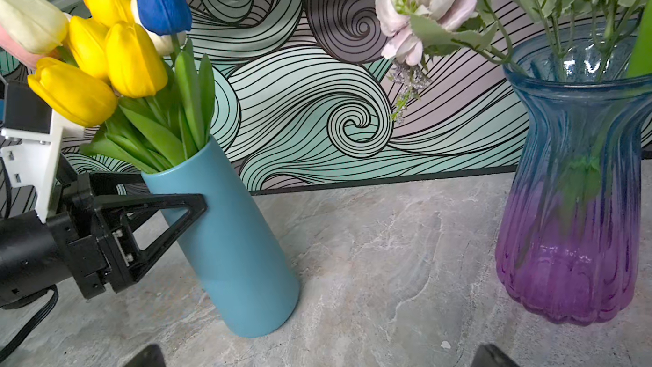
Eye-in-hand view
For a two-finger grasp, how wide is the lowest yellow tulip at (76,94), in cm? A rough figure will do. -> 3 centimetres
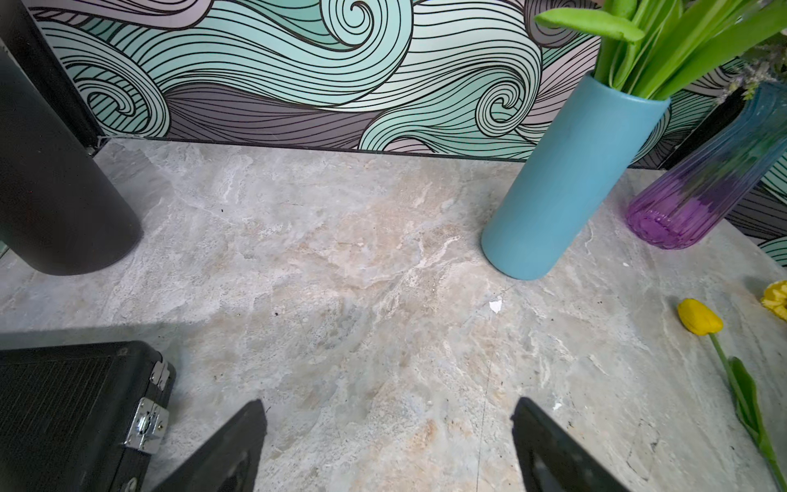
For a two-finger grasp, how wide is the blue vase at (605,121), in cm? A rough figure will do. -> 8 centimetres
